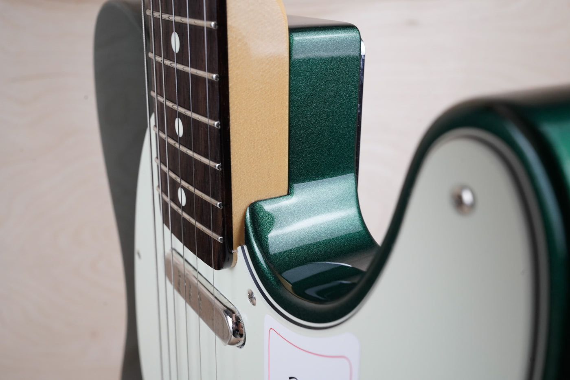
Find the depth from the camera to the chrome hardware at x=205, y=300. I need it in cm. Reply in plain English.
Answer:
The depth of the chrome hardware at x=205, y=300 is 27.0cm.
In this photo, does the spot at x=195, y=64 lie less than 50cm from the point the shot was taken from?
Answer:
yes
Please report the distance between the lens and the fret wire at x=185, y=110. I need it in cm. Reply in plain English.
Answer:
The distance between the lens and the fret wire at x=185, y=110 is 25.4cm.
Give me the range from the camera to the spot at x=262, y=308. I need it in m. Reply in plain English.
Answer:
From the viewpoint of this photo, the spot at x=262, y=308 is 0.246m away.
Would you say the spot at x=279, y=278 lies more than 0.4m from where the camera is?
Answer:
no
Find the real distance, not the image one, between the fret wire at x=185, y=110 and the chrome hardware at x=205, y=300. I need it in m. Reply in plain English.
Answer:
The fret wire at x=185, y=110 and the chrome hardware at x=205, y=300 sit about 0.065m from each other.
